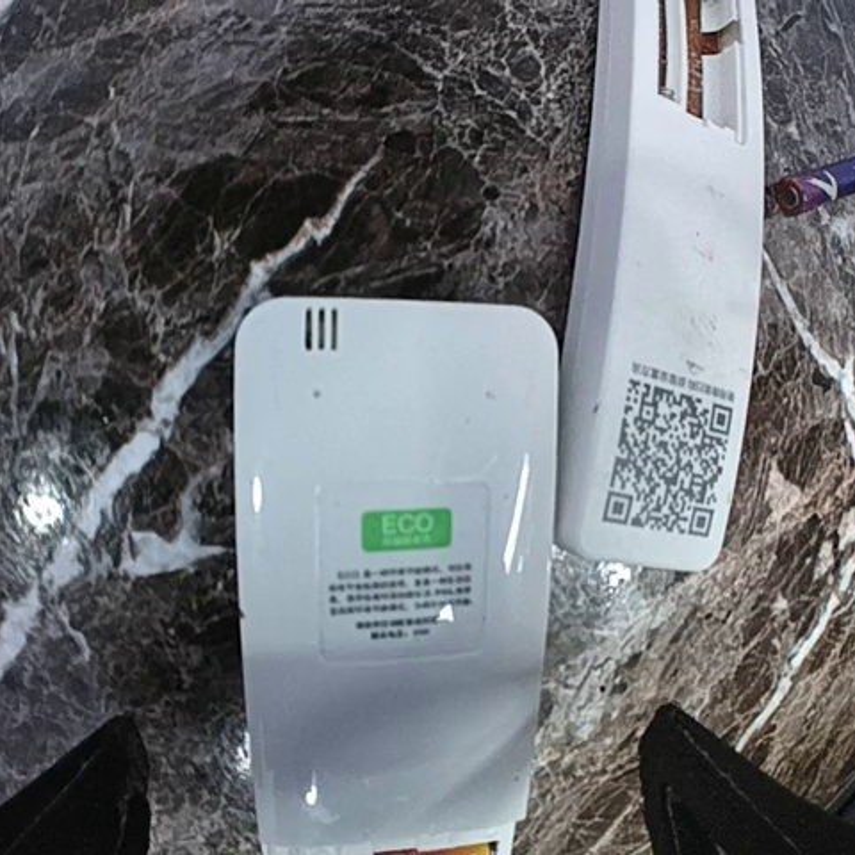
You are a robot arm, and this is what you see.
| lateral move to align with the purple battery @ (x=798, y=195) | Right by 10.1 cm. |
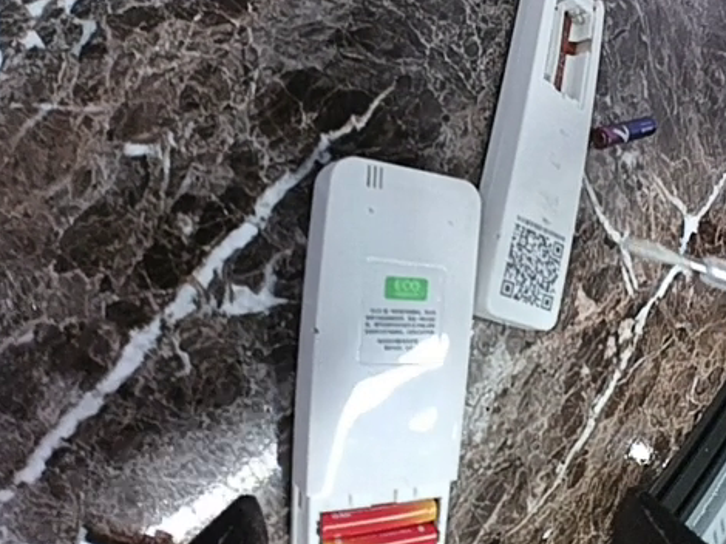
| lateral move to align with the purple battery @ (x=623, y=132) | Right by 8.7 cm. |
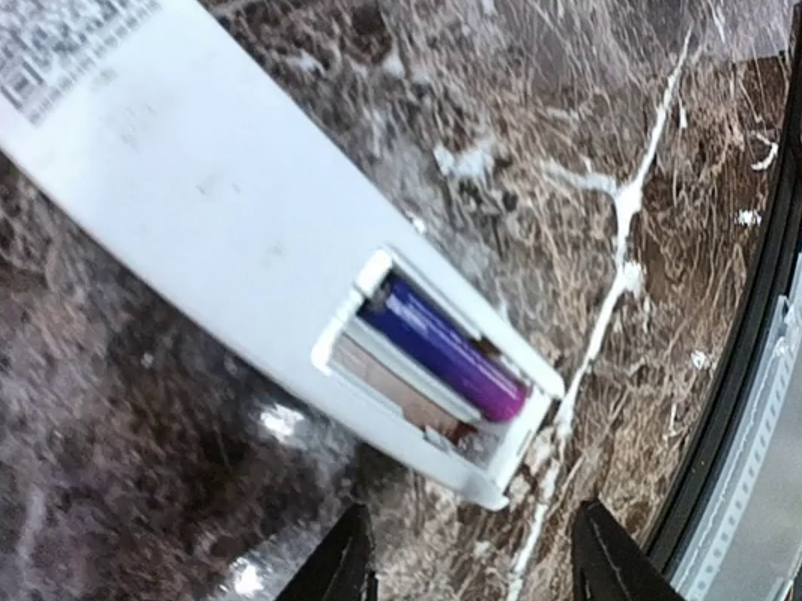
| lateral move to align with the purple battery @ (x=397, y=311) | Left by 1.4 cm. |
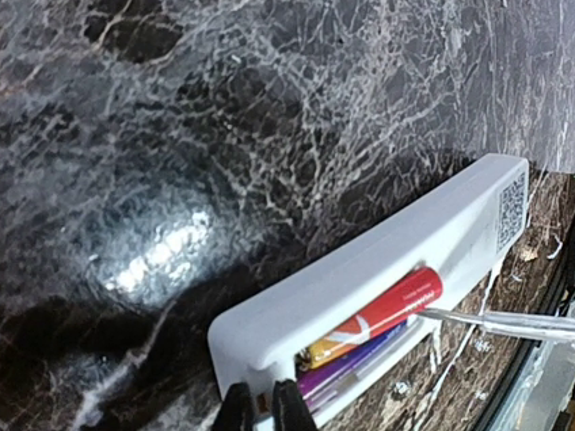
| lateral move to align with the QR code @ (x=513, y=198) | Right by 9.8 cm. |
